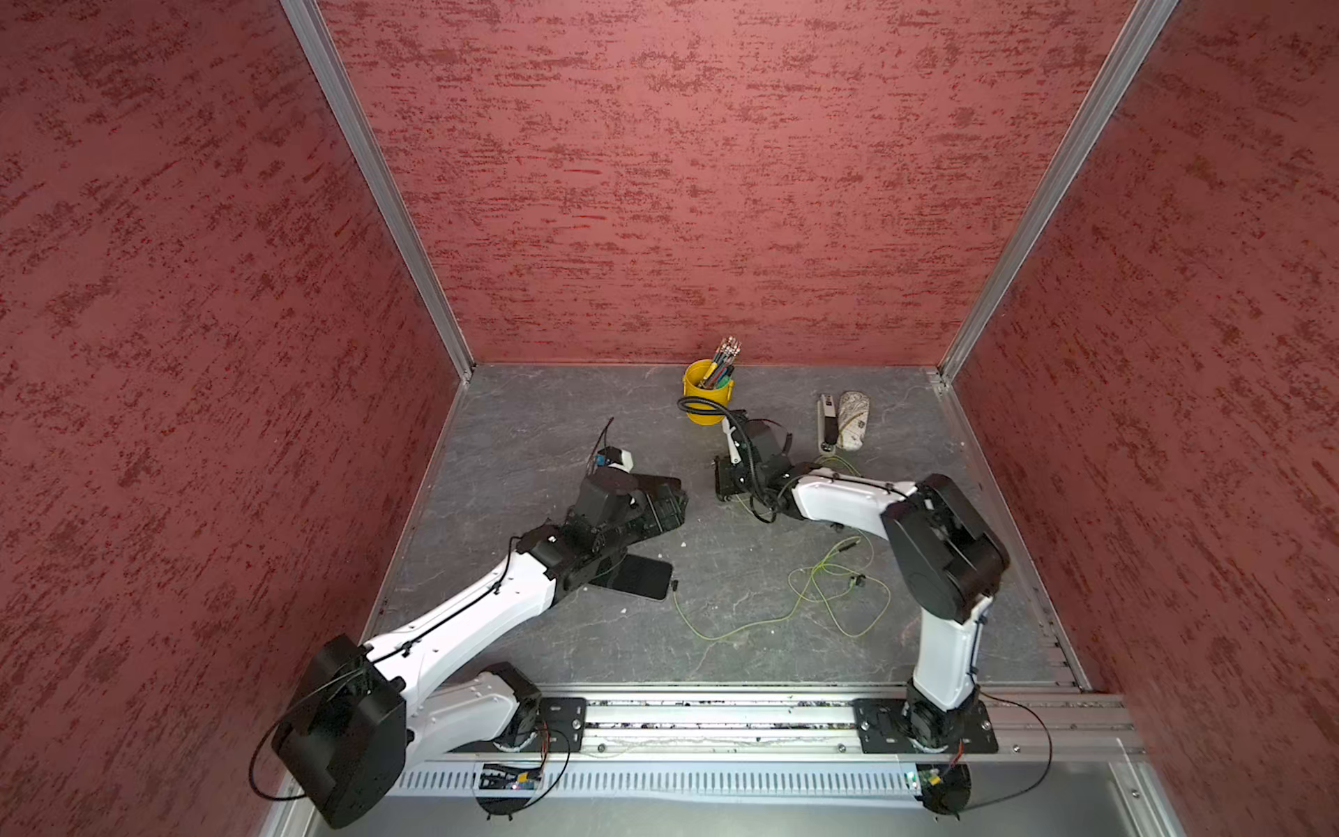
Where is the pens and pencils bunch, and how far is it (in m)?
(719, 373), 1.049 m
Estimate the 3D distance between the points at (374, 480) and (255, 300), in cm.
37.2
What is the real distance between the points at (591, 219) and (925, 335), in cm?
80.8
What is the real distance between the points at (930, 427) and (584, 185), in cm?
88.6
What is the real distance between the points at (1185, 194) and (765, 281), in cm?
63.9
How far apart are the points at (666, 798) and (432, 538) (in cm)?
59.6
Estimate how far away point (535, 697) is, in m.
0.669
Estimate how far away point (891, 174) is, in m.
0.900
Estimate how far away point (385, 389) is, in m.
0.945
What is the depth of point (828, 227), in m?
0.979
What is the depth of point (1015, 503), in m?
1.036
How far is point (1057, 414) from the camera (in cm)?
91.8
